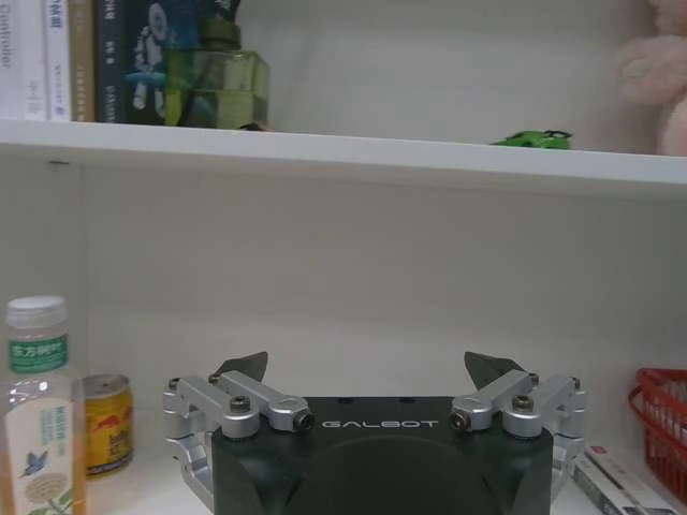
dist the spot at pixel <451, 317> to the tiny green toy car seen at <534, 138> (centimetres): 26.7
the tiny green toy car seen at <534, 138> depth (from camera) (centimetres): 34.4
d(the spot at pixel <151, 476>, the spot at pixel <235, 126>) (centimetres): 37.7
